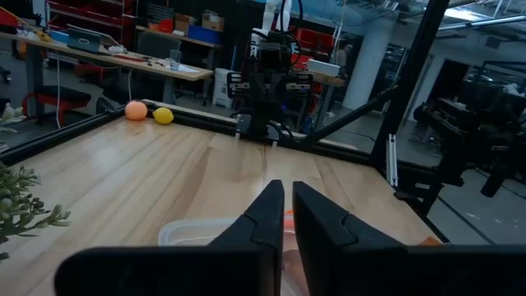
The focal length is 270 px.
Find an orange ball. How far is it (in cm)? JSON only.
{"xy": [136, 110], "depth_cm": 68.4}
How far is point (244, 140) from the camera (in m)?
0.749
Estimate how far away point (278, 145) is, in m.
0.768
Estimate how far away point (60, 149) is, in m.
0.479
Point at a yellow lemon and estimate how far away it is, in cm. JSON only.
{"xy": [163, 115], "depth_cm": 71.4}
